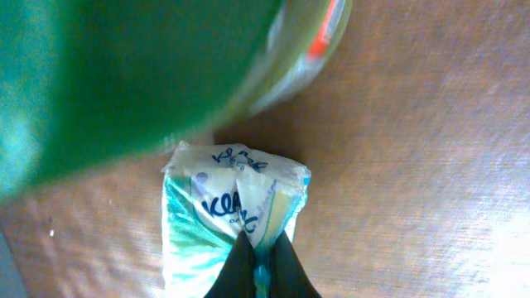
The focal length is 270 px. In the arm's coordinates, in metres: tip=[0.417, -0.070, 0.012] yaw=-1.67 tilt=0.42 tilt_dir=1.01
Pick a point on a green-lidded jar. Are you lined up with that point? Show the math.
Green-lidded jar: pixel (127, 73)
Going straight down, the gripper lands at: (279, 220)
Error right in the picture ≈ -0.061 m
Error up in the picture ≈ 0.058 m
Picture right, in the arm's axes = (cos(yaw), sin(yaw)) = (cos(-1.67), sin(-1.67)) = (-0.099, -0.995)
Picture up, in the arm's axes = (-sin(yaw), cos(yaw)) = (0.995, -0.099)
Move = error right × picture right + error up × picture up = -0.061 × (-0.099, -0.995) + 0.058 × (0.995, -0.099) = (0.064, 0.055) m
Target = tip + move = (0.417, -0.070) + (0.064, 0.055) = (0.481, -0.015) m
Length of the move = √(0.064² + 0.055²) = 0.084 m
Lined up (within 0.02 m)? 0.084 ≥ 0.02, so no
